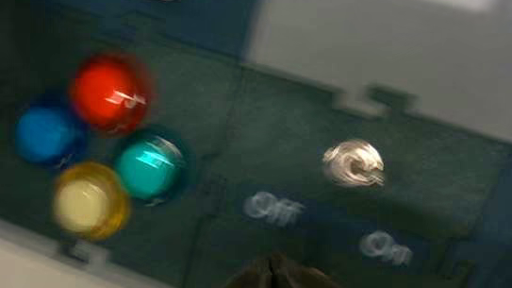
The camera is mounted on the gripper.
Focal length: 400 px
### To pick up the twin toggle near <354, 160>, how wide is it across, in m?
0.021 meters.

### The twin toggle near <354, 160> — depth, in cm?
14.9 centimeters.

